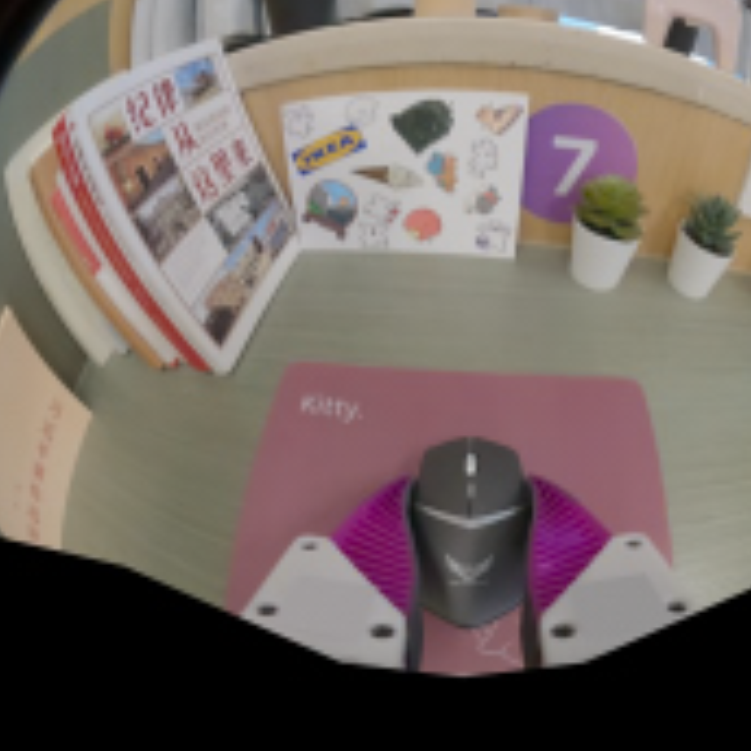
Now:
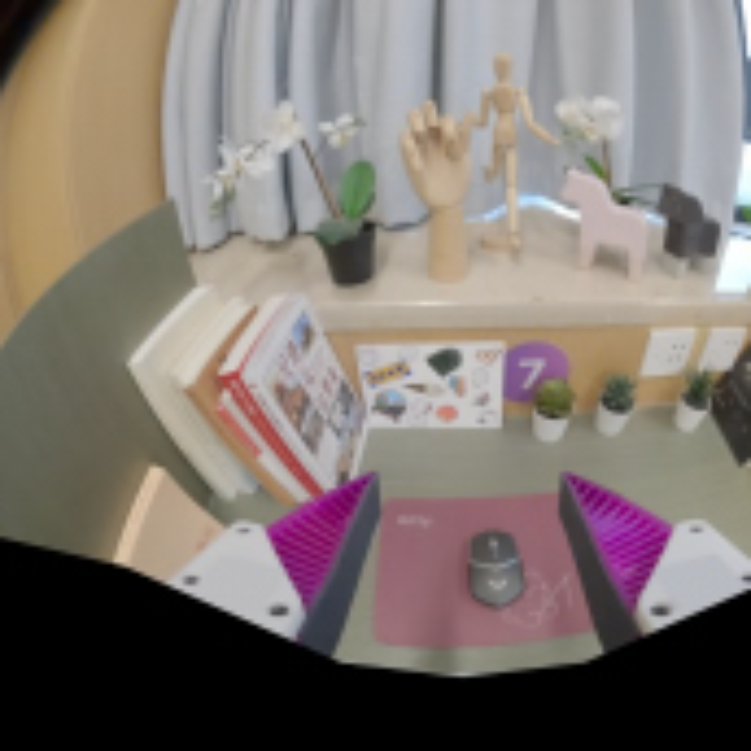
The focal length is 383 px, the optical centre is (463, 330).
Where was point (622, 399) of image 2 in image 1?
[718, 234]
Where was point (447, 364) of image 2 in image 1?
[427, 129]
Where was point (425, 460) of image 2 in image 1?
[375, 299]
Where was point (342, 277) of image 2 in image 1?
[284, 26]
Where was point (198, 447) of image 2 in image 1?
[56, 276]
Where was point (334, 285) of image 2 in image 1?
[271, 42]
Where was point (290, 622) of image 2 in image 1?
on the gripper
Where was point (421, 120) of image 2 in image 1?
out of view
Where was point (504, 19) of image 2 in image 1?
out of view
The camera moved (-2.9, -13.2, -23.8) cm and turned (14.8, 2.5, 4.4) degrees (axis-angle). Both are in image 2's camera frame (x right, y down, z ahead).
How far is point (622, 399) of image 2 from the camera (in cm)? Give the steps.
Match in image 1: (718, 234)
Lens distortion: too large to triangulate
Depth ≈ 54.1 cm
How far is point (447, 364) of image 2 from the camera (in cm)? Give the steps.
Match in image 1: (427, 129)
Lens distortion: too large to triangulate
Depth ≈ 54.7 cm
